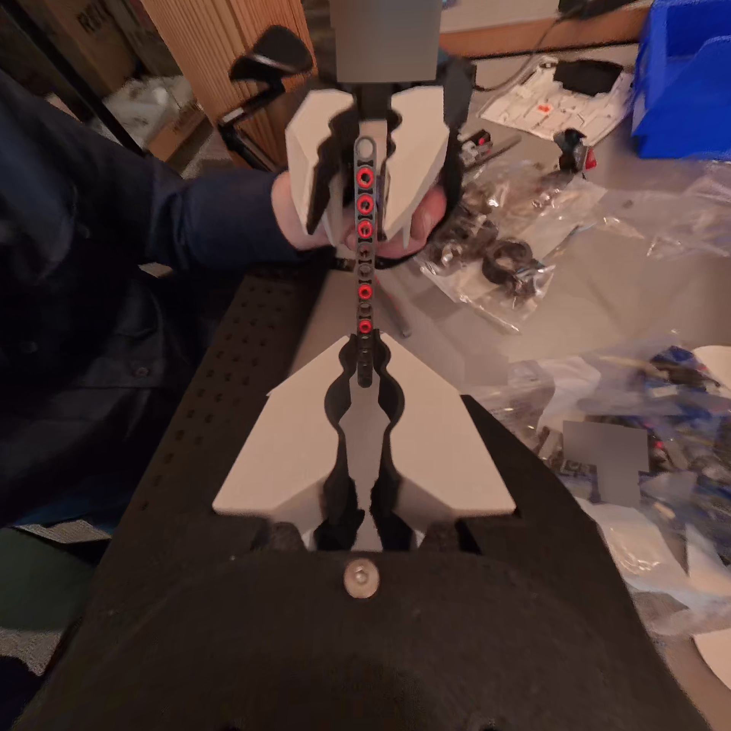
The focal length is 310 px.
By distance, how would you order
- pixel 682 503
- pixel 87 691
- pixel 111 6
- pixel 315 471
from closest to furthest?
pixel 87 691
pixel 315 471
pixel 682 503
pixel 111 6

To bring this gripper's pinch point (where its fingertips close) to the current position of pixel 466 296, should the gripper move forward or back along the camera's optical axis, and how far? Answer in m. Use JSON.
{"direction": "forward", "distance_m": 0.127}

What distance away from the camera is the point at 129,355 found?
1.130 feet

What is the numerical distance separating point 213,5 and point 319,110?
1.677ft

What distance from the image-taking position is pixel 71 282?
28.9 cm

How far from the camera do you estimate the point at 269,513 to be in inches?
2.46

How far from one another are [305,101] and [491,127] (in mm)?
369

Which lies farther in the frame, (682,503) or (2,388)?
(2,388)

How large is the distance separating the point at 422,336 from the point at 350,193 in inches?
6.27

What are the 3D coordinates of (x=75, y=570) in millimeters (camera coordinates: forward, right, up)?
(369, -349, -247)

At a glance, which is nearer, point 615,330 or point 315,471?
point 315,471

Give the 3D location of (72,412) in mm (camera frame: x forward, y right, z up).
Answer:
(290, -277, -44)

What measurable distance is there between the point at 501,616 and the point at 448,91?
201mm

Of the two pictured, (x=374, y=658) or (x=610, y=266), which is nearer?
(x=374, y=658)

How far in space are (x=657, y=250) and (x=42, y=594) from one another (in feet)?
2.505

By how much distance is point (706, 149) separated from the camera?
1.021ft

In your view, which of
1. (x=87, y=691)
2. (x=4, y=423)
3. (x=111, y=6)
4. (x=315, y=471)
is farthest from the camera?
(x=111, y=6)

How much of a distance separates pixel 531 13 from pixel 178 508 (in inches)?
27.52

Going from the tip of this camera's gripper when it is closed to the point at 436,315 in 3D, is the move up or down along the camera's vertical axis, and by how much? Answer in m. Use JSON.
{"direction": "up", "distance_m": 0.036}

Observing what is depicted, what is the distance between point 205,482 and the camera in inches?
2.68

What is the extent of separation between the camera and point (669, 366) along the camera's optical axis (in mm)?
234

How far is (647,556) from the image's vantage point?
180 millimetres

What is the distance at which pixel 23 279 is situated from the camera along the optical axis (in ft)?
0.845

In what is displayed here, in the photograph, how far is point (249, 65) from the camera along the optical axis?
0.411 m

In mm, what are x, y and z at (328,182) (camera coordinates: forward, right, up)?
(125, -15, 75)

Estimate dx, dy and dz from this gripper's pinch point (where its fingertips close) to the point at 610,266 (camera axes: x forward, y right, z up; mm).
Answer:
(142, 235, 80)

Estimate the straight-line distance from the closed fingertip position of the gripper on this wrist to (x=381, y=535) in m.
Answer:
0.175
